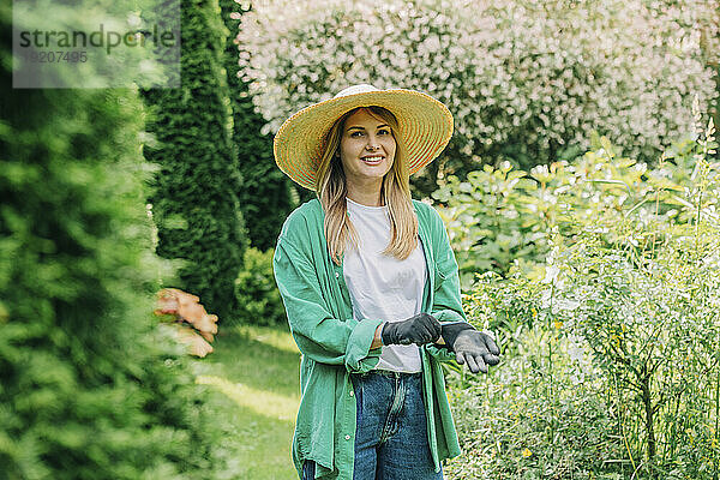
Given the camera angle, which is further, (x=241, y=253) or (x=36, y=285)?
(x=241, y=253)

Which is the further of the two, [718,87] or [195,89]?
[718,87]

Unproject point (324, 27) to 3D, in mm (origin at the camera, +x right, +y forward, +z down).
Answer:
(-330, 7227, -1986)

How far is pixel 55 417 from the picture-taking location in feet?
3.11

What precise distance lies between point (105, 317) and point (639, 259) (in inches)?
101

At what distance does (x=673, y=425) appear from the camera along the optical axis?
2.83 m

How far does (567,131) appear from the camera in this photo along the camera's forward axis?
782 cm

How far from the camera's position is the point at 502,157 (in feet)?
25.1

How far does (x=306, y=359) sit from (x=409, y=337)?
0.46 m

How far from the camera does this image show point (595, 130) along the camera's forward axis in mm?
7582

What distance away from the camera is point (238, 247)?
6.98 metres

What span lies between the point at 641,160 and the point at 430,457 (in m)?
6.62

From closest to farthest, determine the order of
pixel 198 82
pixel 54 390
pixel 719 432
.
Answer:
pixel 54 390
pixel 719 432
pixel 198 82

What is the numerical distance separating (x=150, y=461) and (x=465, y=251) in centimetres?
354

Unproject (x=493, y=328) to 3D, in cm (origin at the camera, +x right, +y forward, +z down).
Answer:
(60, 349, 40)

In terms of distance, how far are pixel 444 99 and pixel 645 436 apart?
4710 mm

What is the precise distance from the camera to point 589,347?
3010 millimetres

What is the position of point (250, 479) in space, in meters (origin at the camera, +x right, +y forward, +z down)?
(-0.58, 4.07, 1.26)

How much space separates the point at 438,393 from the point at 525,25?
5833 mm

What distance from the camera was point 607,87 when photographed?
303 inches

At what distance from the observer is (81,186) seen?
3.21 ft

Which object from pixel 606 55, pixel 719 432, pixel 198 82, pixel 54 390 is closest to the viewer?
pixel 54 390

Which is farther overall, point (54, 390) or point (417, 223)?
point (417, 223)
